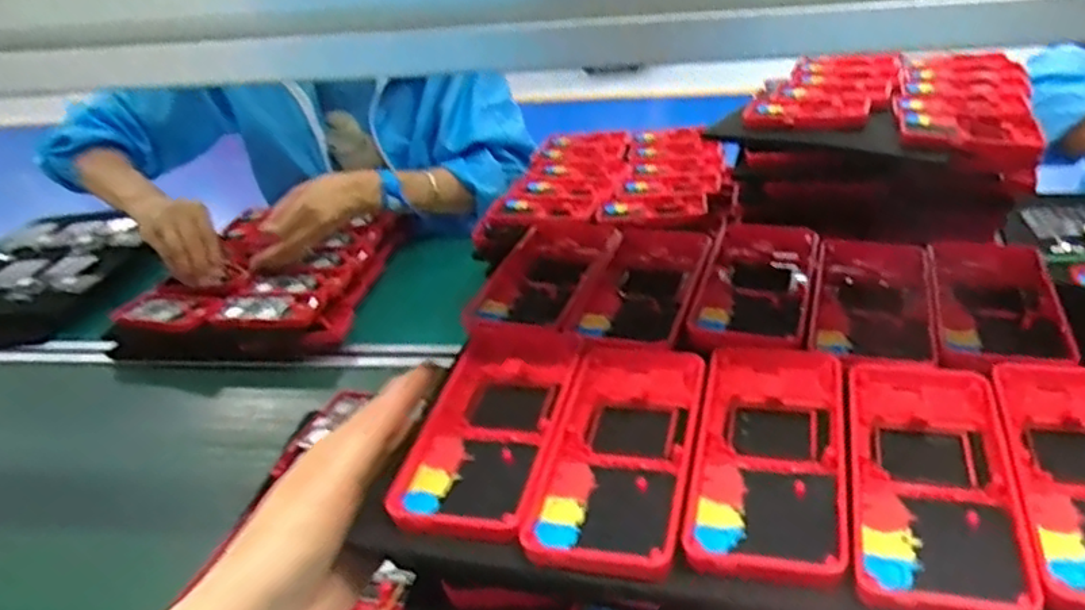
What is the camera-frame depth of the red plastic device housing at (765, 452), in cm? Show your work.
Opposite edges: (765, 349), (765, 579)
Actual size across the view ≈ 10.2 cm
Size in the image = 579 − 349 = 230 px
Focal length ≈ 780 px
Depth = focal length × actual size ÷ size in the image = 780 × 10.2 ÷ 230 = 34.6 cm
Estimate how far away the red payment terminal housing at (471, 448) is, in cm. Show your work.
Opposite edges: (533, 331), (447, 536)
Actual size across the view ≈ 10.6 cm
Size in the image = √((533 − 447)² + (536 − 331)²) = 222 px
Depth = focal length × actual size ÷ size in the image = 780 × 10.6 ÷ 222 = 37.2 cm
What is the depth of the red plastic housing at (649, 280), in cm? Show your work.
Opposite edges: (660, 229), (615, 345)
Actual size across the view ≈ 7.3 cm
Size in the image = √((660 − 615)² + (345 − 229)²) = 124 px
Depth = focal length × actual size ÷ size in the image = 780 × 7.3 ÷ 124 = 45.9 cm
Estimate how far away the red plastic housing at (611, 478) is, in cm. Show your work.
Opposite edges: (630, 349), (592, 574)
Actual size across the view ≈ 10.4 cm
Size in the image = √((630 − 592)² + (574 − 349)²) = 228 px
Depth = focal length × actual size ÷ size in the image = 780 × 10.4 ÷ 228 = 35.6 cm
